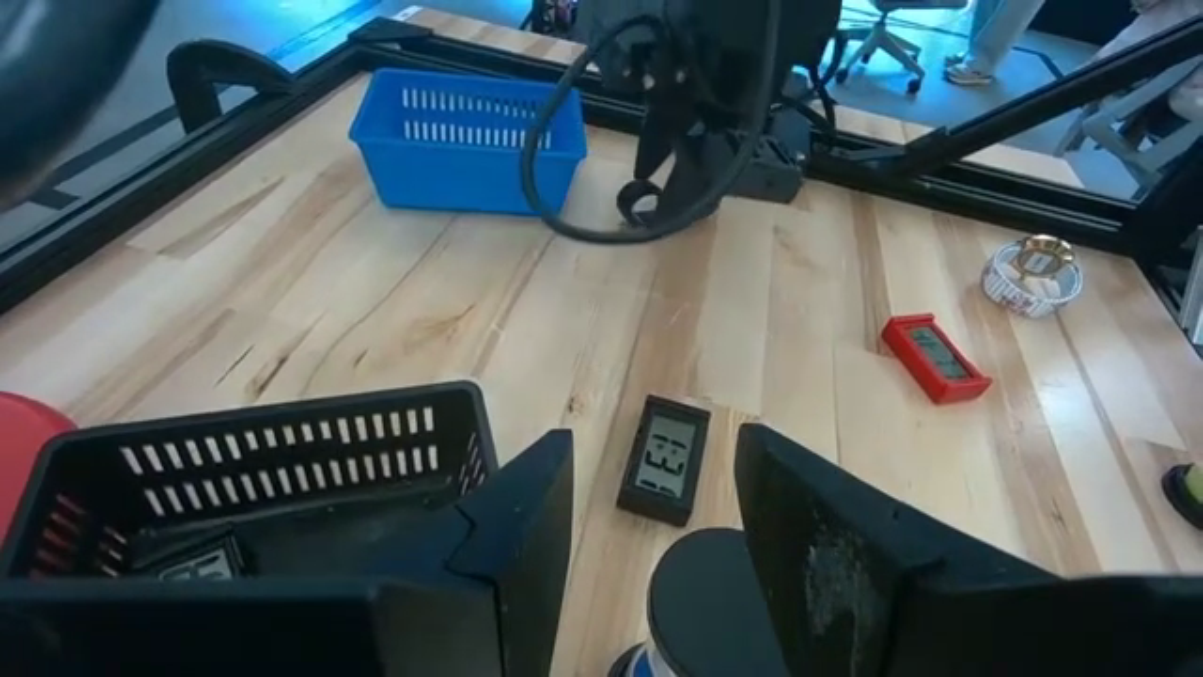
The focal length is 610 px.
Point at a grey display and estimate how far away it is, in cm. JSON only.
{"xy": [670, 433], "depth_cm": 31.1}
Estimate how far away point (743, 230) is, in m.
0.475
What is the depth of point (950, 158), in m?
0.511
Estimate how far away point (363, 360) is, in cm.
33.2
